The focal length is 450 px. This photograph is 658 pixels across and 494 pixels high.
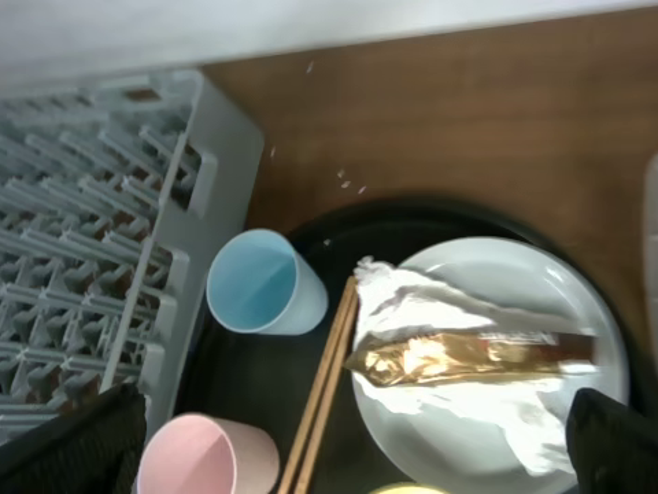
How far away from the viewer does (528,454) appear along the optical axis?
0.971 ft

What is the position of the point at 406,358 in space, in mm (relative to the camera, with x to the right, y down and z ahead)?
(56, 81, 318)

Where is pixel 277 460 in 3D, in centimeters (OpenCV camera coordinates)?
(-4.1, 17.0, 35.8)

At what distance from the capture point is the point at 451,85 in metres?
0.424

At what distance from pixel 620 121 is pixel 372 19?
257mm

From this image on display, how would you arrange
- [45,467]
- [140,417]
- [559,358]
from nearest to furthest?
[45,467] < [140,417] < [559,358]

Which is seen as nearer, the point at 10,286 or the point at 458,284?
the point at 458,284

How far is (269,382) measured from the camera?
0.389m

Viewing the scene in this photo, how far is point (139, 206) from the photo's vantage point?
19.65 inches

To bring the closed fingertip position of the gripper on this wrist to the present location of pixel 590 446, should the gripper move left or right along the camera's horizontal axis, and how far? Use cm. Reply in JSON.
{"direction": "right", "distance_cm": 4.6}

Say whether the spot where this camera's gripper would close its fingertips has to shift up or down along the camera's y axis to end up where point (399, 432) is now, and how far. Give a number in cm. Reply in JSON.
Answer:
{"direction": "down", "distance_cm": 10.5}

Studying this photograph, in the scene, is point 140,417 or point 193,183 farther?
point 193,183

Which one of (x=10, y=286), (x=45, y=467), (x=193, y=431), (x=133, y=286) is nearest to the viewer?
(x=45, y=467)

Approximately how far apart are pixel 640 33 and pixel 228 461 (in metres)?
0.501

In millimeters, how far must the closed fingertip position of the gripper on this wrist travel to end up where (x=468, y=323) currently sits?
248

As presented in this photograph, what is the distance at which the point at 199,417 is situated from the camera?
1.008 feet

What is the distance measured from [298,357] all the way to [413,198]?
169 millimetres

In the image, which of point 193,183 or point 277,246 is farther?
point 193,183

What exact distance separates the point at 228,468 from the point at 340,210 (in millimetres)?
231

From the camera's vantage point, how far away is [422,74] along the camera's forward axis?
1.446 ft

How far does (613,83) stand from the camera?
0.365 meters

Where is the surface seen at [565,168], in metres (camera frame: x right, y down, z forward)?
(0.196, -0.065, 0.357)

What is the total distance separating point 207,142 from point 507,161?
0.268 m

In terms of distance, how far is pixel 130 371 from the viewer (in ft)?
1.172

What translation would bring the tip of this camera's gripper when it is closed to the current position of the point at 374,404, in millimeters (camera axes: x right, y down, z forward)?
(30, 86, 244)

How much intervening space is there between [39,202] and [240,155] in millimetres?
278

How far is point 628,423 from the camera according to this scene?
72 mm
